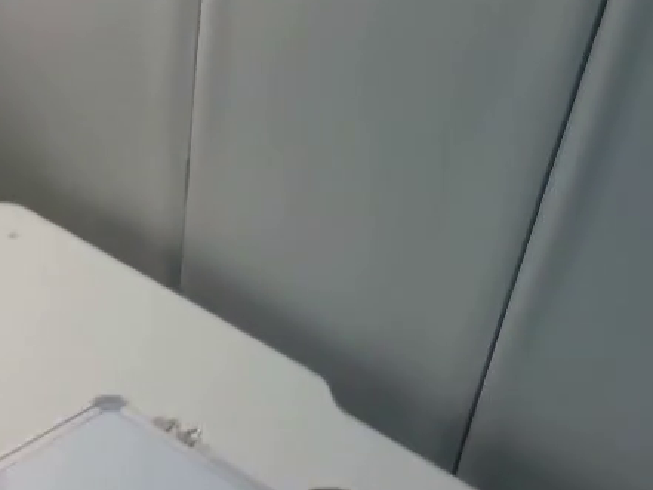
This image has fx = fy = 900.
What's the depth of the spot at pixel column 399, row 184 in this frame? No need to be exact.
32 inches.
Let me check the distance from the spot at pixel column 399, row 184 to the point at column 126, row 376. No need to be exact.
12 inches.
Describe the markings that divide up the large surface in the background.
Thin dark seam lines
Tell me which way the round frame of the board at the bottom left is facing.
The frame isn't round; it has straight edges.
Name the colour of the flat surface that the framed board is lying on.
The flat surface is off-white.
